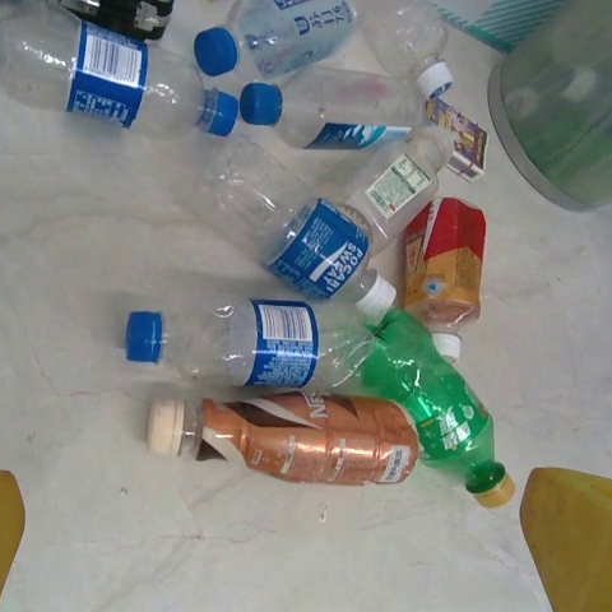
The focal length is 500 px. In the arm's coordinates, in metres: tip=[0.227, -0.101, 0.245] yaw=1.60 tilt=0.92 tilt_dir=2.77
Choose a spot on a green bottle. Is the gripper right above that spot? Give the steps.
Green bottle: at (406, 370)
Where the gripper would land: (87, 499)
Offset right in the picture ≈ 0.192 m
Offset up in the picture ≈ 0.081 m
Picture right, in the arm's axes = (cos(yaw), sin(yaw)) = (cos(1.60), sin(1.60)) = (-0.029, 1.000)
Picture up, in the arm's axes = (-sin(yaw), cos(yaw)) = (-1.000, -0.029)
Move = offset right × picture right + offset up × picture up = 0.192 × (-0.029, 1.000) + 0.081 × (-1.000, -0.029) = (-0.087, 0.190) m
Target = tip + move = (0.227, -0.101) + (-0.087, 0.190) = (0.140, 0.089) m
Distance to move = √((-0.087)² + 0.190²) = 0.209 m
Lined up (within 0.02 m)? 0.209 ≥ 0.02, so no
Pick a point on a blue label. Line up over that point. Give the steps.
Blue label: at (109, 83)
Where the gripper would land: (87, 499)
Offset right in the picture ≈ -0.024 m, after correcting for the viewing angle (in raw pixels, the point is right of the landing spot)
Offset up in the picture ≈ 0.240 m
Picture right, in the arm's axes = (cos(yaw), sin(yaw)) = (cos(1.60), sin(1.60)) = (-0.029, 1.000)
Picture up, in the arm's axes = (-sin(yaw), cos(yaw)) = (-1.000, -0.029)
Move = offset right × picture right + offset up × picture up = -0.024 × (-0.029, 1.000) + 0.240 × (-1.000, -0.029) = (-0.239, -0.031) m
Target = tip + move = (0.227, -0.101) + (-0.239, -0.031) = (-0.012, -0.132) m
Distance to move = √((-0.239)² + (-0.031)²) = 0.241 m
Lined up already (within 0.02 m)? 0.241 ≥ 0.02, so no
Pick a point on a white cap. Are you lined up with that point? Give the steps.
White cap: at (165, 426)
Where the gripper would land: (87, 499)
Offset right in the picture ≈ 0.033 m
Offset up in the picture ≈ 0.039 m
Picture right, in the arm's axes = (cos(yaw), sin(yaw)) = (cos(1.60), sin(1.60)) = (-0.029, 1.000)
Picture up, in the arm's axes = (-sin(yaw), cos(yaw)) = (-1.000, -0.029)
Move = offset right × picture right + offset up × picture up = 0.033 × (-0.029, 1.000) + 0.039 × (-1.000, -0.029) = (-0.040, 0.032) m
Target = tip + move = (0.227, -0.101) + (-0.040, 0.032) = (0.187, -0.069) m
Distance to move = √((-0.040)² + 0.032²) = 0.051 m
Lined up (within 0.02 m)? 0.051 ≥ 0.02, so no
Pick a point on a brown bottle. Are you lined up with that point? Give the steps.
Brown bottle: at (295, 436)
Where the gripper would land: (87, 499)
Offset right in the picture ≈ 0.103 m
Offset up in the picture ≈ 0.034 m
Picture right, in the arm's axes = (cos(yaw), sin(yaw)) = (cos(1.60), sin(1.60)) = (-0.029, 1.000)
Picture up, in the arm's axes = (-sin(yaw), cos(yaw)) = (-1.000, -0.029)
Move = offset right × picture right + offset up × picture up = 0.103 × (-0.029, 1.000) + 0.034 × (-1.000, -0.029) = (-0.037, 0.102) m
Target = tip + move = (0.227, -0.101) + (-0.037, 0.102) = (0.190, 0.001) m
Distance to move = √((-0.037)² + 0.102²) = 0.109 m
Lined up (within 0.02 m)? 0.109 ≥ 0.02, so no
